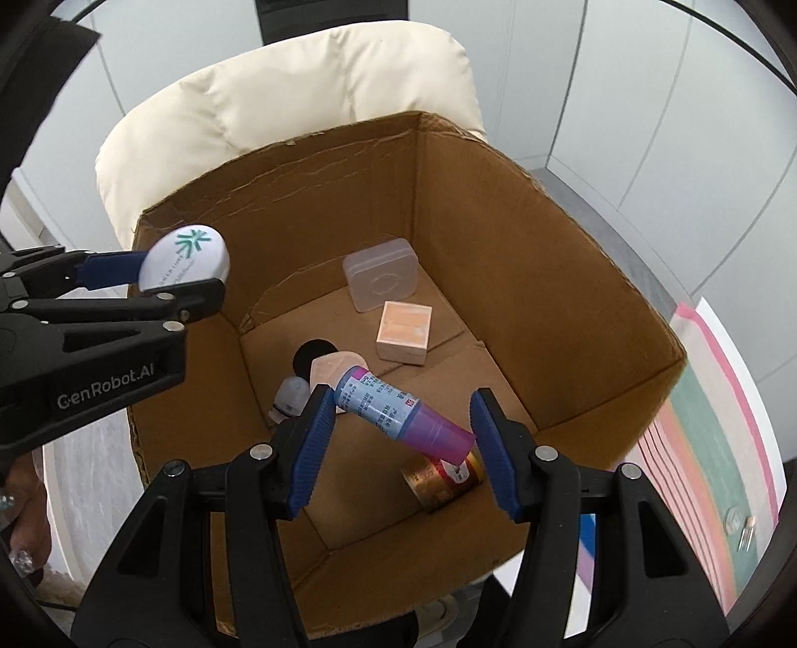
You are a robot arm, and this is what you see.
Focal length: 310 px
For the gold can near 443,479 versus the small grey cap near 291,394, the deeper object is the small grey cap.
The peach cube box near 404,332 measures 51 millimetres across.
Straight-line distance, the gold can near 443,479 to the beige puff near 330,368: 157 millimetres.
